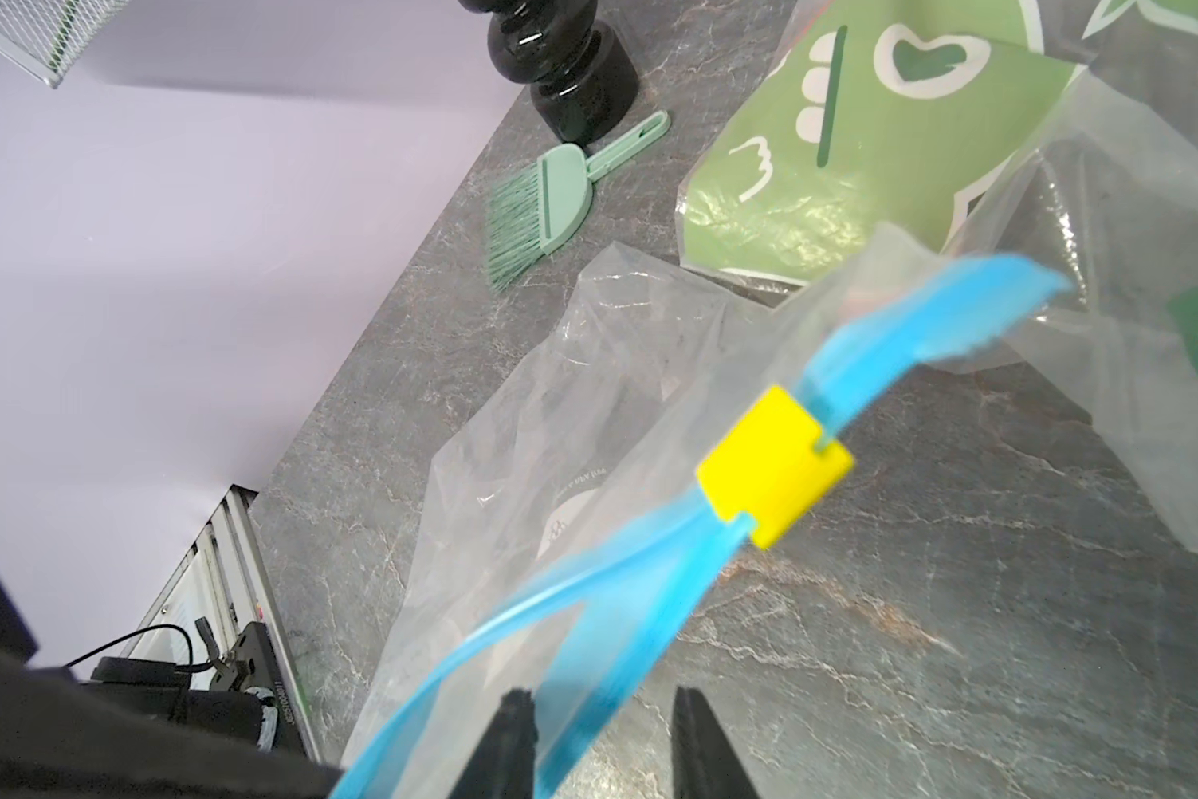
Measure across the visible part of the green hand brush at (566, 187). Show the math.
Real span ≈ 19.3 cm
Opposite edges: (488, 248), (666, 112)
Apparent span = sqrt((666 - 488)^2 + (248 - 112)^2) = 224 px
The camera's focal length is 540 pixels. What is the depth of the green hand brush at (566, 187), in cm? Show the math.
Depth = focal length * real span / apparent span = 540 * 19.3 / 224 = 46.5 cm
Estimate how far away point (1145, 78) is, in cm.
17.5
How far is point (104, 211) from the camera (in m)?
0.474
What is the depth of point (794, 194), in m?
0.236
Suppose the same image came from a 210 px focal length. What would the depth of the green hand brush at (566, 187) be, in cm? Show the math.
Depth = focal length * real span / apparent span = 210 * 19.3 / 224 = 18.1 cm
